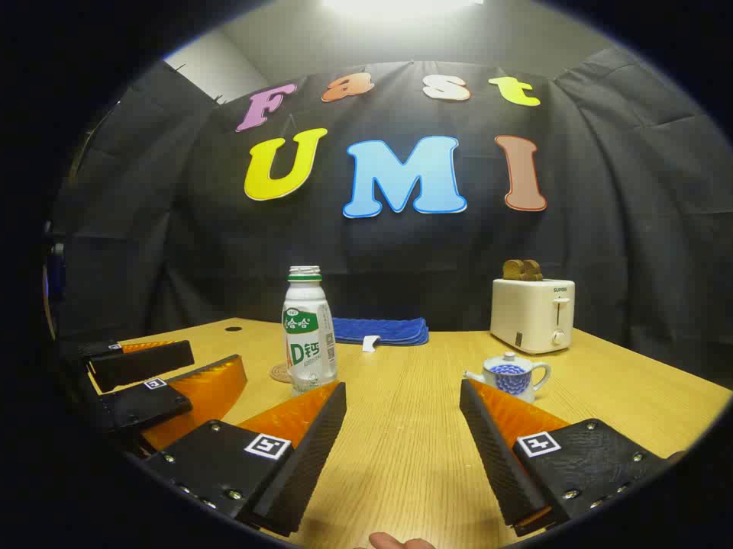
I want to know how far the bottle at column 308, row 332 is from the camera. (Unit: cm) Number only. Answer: 24.2
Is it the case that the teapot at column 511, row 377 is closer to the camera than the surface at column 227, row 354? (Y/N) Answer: Y
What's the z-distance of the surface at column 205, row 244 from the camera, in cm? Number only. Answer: 75.9
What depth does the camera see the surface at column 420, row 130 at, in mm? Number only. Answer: 667
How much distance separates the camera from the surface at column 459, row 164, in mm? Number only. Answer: 628
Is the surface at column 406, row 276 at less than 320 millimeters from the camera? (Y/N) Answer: N
